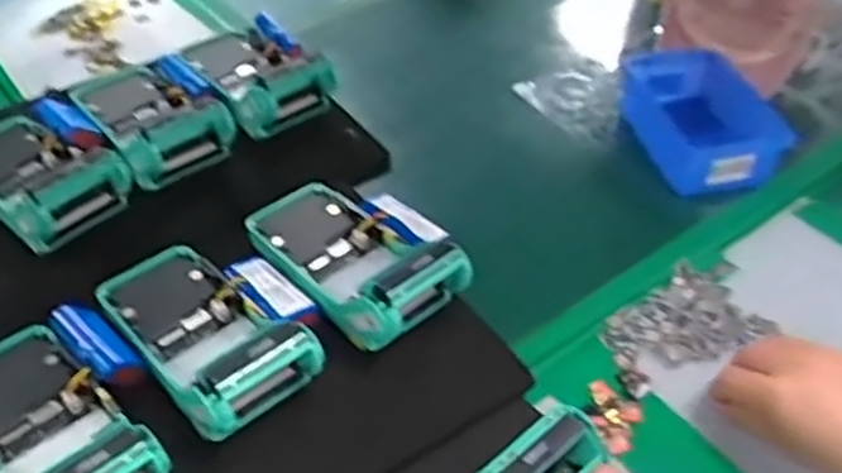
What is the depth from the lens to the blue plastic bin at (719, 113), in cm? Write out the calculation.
Opposite edges: (627, 122), (788, 122)
Real size parallel to the image plane ~ 13.9 cm
Apparent size = 788 - 627 = 161 px
Focal length ~ 860 px
Depth = focal length * real size / apparent size = 860 * 13.9 / 161 = 74.2 cm
